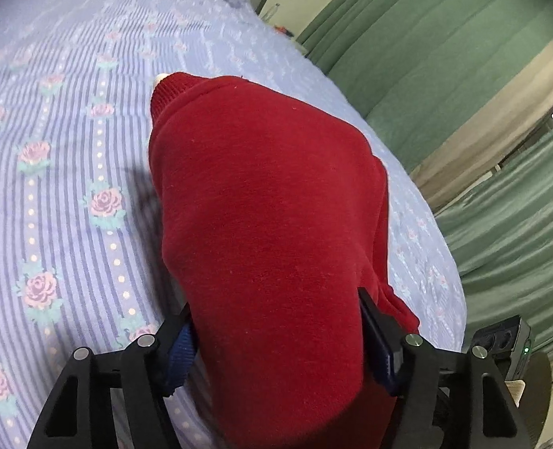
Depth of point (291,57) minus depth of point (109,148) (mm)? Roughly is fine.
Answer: 455 mm
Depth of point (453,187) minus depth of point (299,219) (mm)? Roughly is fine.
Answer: 993 mm
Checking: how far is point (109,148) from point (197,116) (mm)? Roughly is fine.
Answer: 92 mm
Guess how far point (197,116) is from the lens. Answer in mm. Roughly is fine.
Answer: 96 mm
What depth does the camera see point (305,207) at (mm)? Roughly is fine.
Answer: 86 mm
